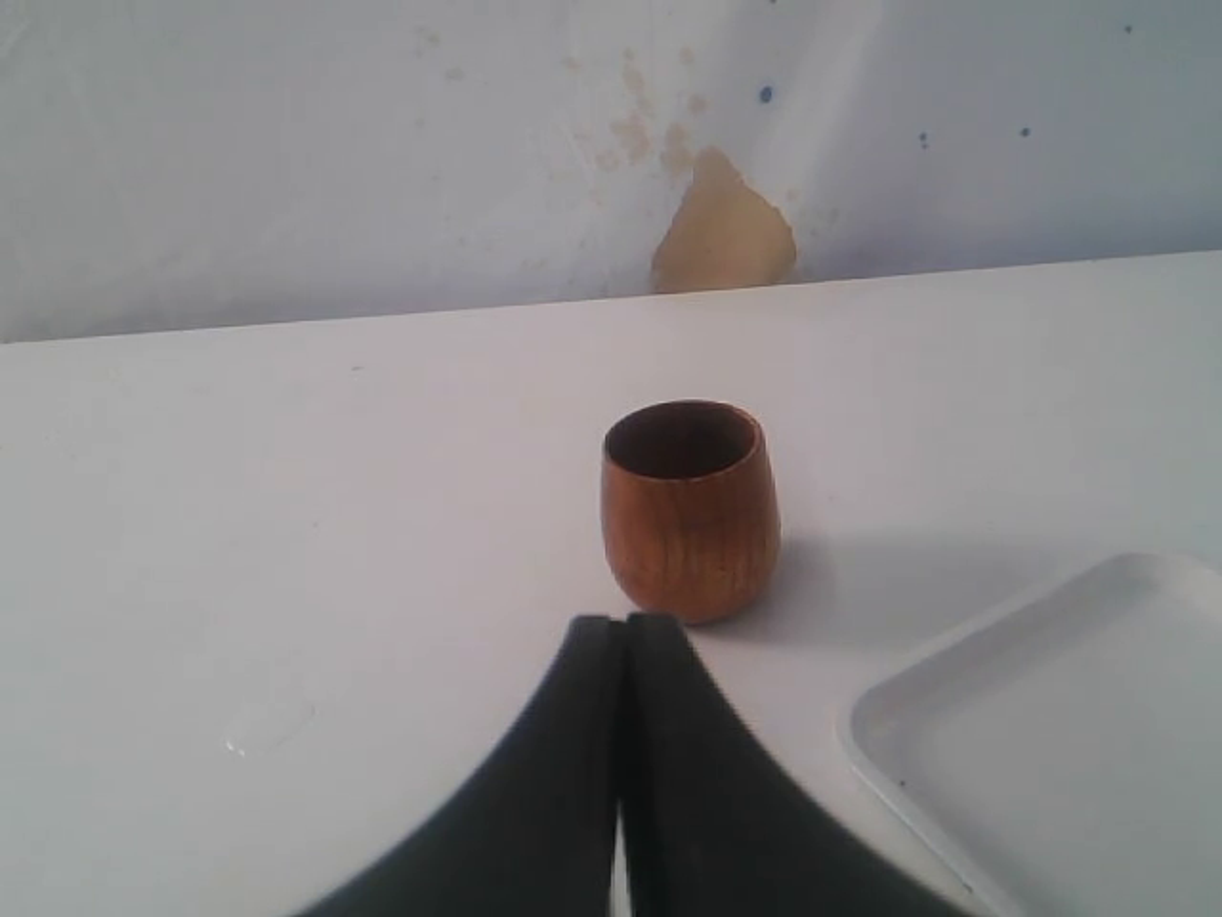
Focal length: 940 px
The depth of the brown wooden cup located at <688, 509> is 359 millimeters.
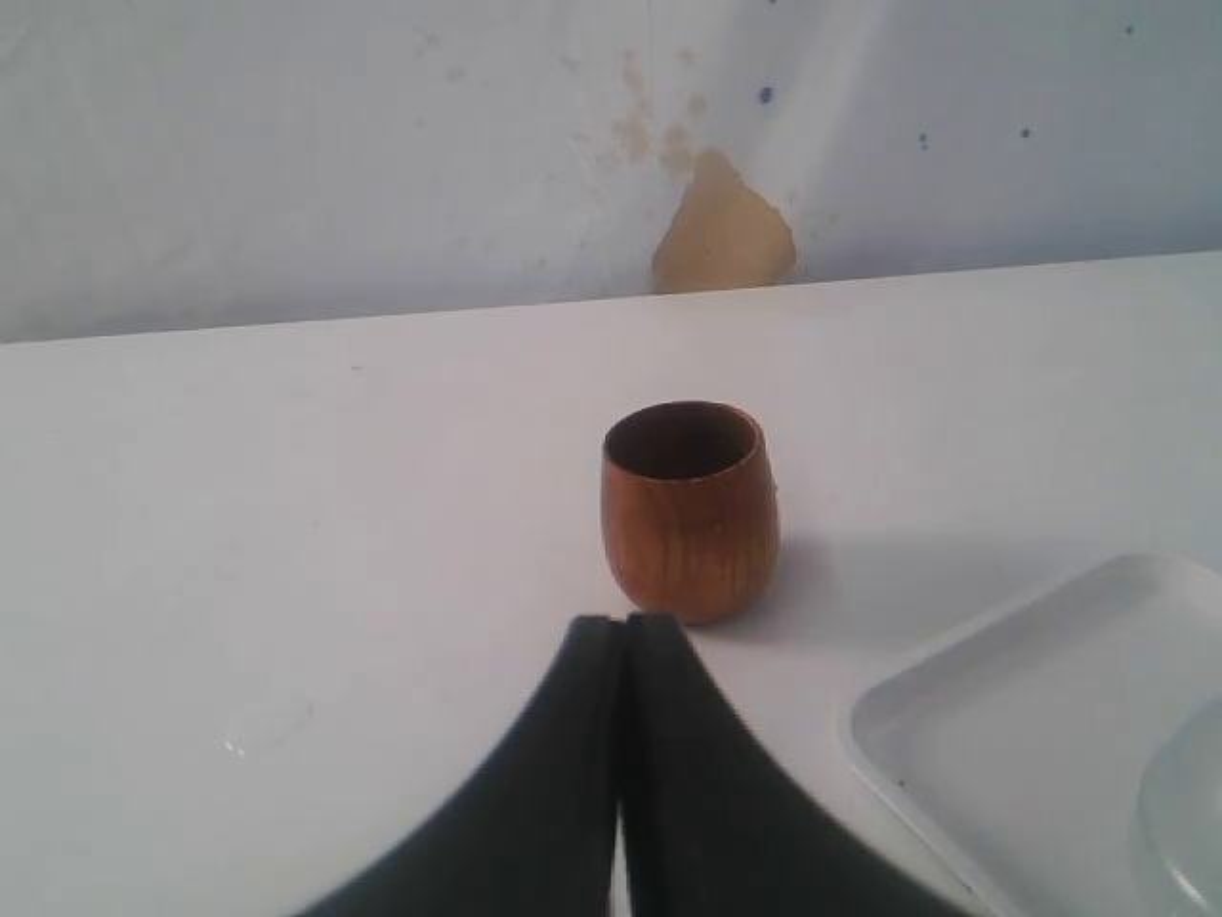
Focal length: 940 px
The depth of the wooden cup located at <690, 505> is 360 millimeters.
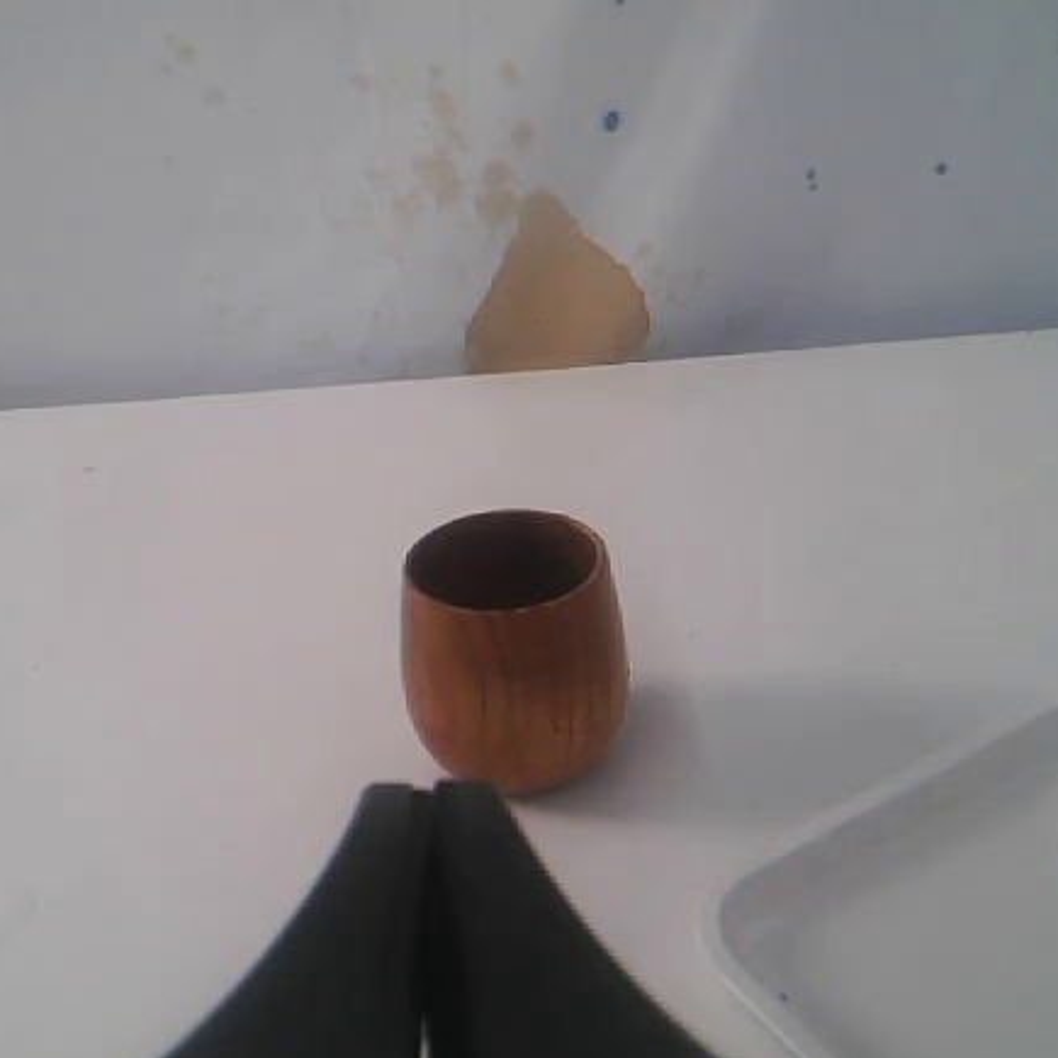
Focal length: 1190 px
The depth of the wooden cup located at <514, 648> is 359 millimeters.
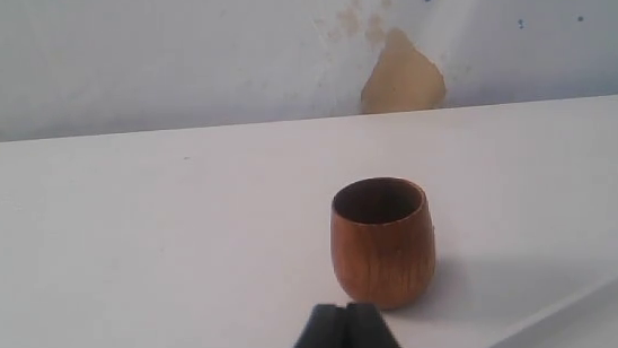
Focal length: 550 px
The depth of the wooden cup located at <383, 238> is 360 millimeters.
